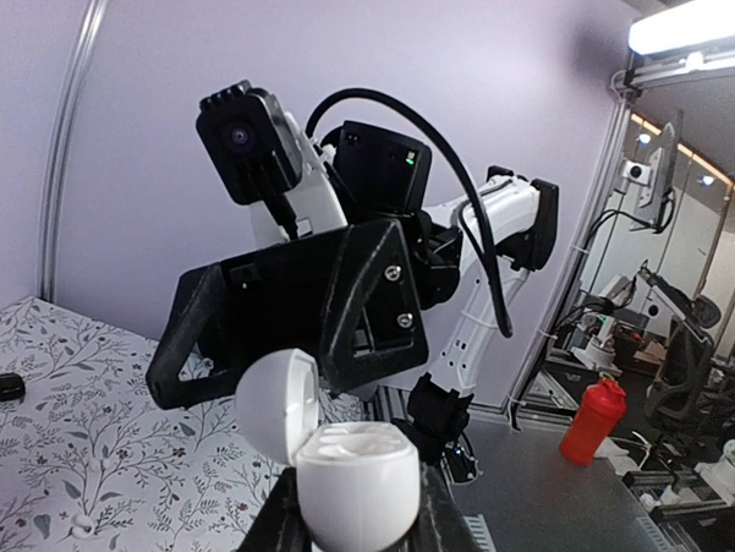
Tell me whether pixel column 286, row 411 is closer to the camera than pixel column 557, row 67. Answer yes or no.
yes
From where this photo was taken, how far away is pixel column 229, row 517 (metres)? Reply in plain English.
The camera is 0.40 meters from pixel column 229, row 517.
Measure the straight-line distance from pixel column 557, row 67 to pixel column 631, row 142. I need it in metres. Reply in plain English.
~0.21 meters
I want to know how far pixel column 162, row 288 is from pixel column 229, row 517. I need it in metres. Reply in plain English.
They're about 0.48 meters apart.
